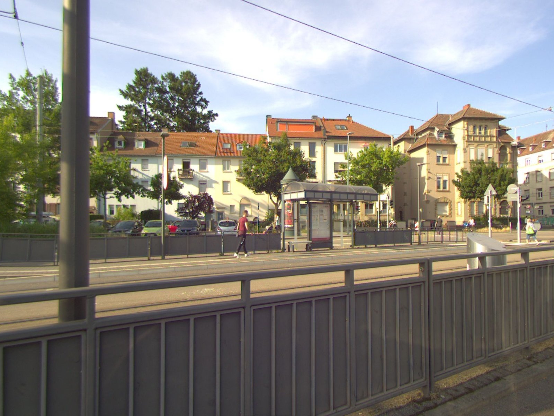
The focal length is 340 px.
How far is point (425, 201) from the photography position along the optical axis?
167ft

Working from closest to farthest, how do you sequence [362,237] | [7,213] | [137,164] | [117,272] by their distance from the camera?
[117,272] < [362,237] < [7,213] < [137,164]

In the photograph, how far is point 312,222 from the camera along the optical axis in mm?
16341

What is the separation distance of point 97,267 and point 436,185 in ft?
181

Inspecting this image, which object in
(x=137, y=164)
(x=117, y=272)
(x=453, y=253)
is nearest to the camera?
(x=453, y=253)

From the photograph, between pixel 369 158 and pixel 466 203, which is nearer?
pixel 369 158

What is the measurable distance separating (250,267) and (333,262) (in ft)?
9.83

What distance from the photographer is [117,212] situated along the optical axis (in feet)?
148

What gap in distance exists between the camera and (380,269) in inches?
396

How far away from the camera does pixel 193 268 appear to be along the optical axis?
10431 mm

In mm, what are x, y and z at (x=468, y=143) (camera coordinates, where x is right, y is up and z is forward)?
(28200, 9112, 49742)

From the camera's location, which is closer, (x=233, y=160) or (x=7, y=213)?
(x=7, y=213)

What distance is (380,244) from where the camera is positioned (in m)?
17.7

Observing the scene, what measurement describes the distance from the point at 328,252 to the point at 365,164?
30.0 metres

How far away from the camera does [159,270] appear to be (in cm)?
994

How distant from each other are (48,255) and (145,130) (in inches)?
1740

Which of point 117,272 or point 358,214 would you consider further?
point 358,214

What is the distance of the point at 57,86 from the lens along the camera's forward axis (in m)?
1.33

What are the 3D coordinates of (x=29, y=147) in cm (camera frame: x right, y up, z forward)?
(-1636, 383, 2290)

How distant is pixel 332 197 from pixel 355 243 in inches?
107

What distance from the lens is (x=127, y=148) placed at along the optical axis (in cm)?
4721

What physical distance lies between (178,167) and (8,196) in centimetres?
2849

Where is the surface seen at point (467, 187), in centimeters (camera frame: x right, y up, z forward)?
(2377, 248, 4212)
